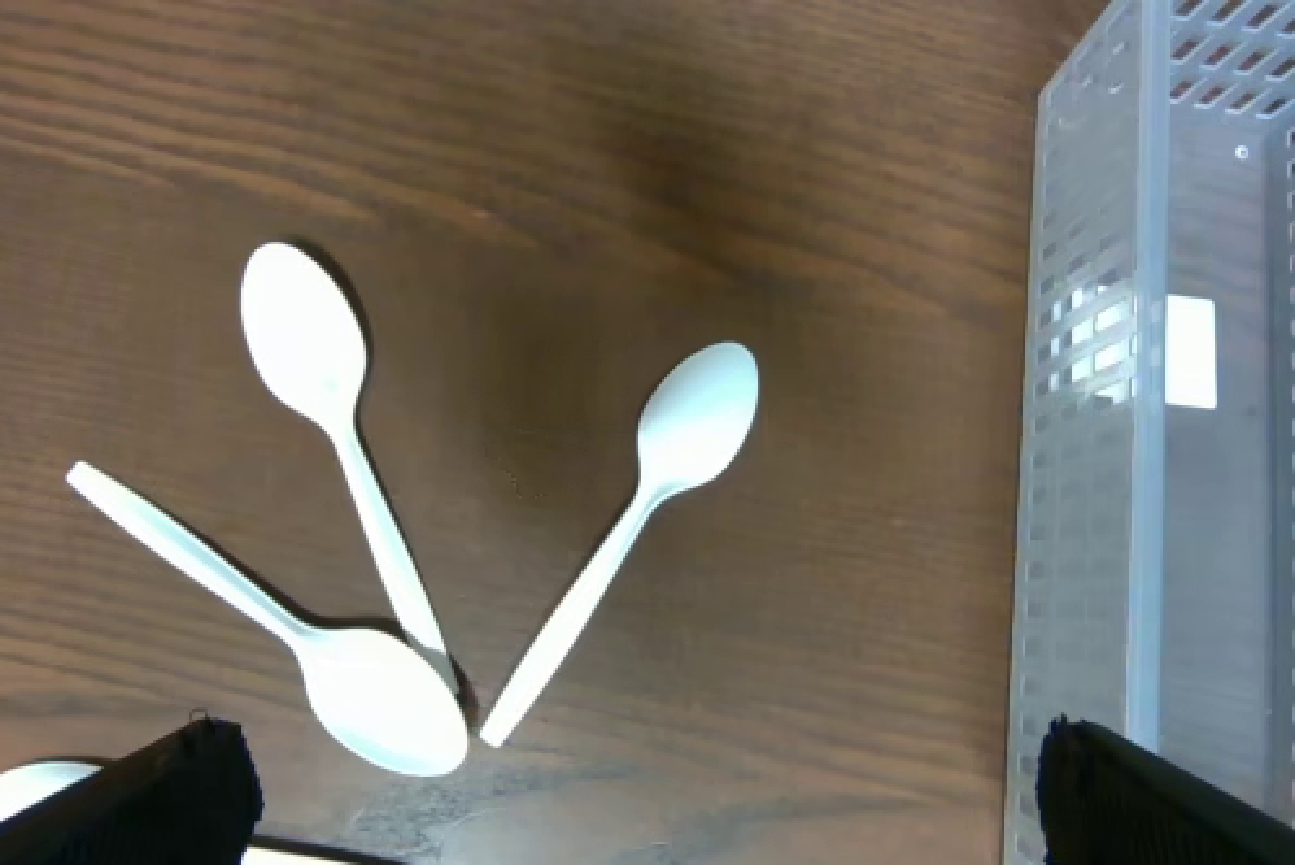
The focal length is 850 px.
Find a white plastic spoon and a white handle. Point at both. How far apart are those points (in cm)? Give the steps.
White plastic spoon: at (701, 403), depth: about 31.2 cm
White handle: at (159, 533), depth: about 29.0 cm
Offset in the image plane: about 19.5 cm
Depth offset = 31.2 - 29.0 = 2.2 cm
Distance = sqrt(offset in the image plane^2 + depth offset^2) = sqrt(19.5^2 + 2.2^2) = 19.6 cm
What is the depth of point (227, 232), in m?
0.307
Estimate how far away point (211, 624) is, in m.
0.288
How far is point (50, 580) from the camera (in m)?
0.285
